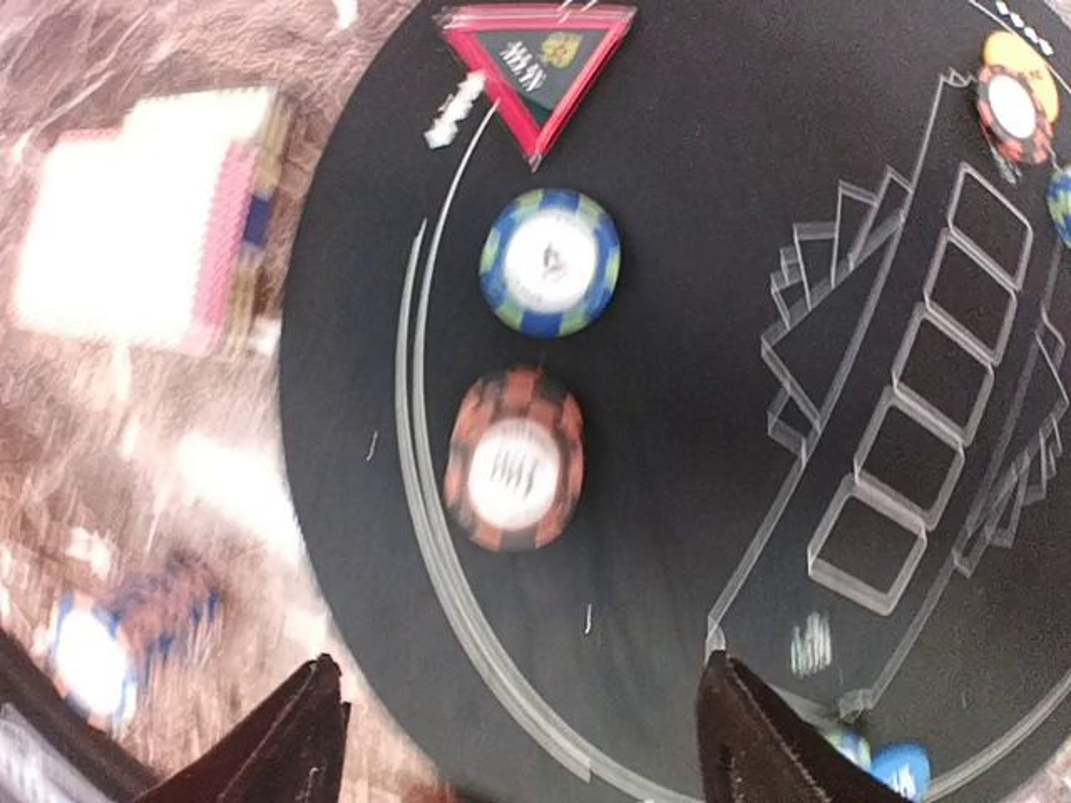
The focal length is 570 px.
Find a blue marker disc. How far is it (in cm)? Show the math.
Pixel: (553, 250)
Edges: (550, 189), (550, 337)
Span in the image = 337 - 189 = 148 px
Real span ≈ 4.5 cm
Depth = focal length * real span / span in the image = 570 * 4.5 / 148 = 17.3 cm
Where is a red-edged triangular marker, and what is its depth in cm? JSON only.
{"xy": [541, 54], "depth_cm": 17.3}
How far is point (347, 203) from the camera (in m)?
0.180
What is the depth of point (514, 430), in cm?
16.6
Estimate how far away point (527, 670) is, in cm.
18.2
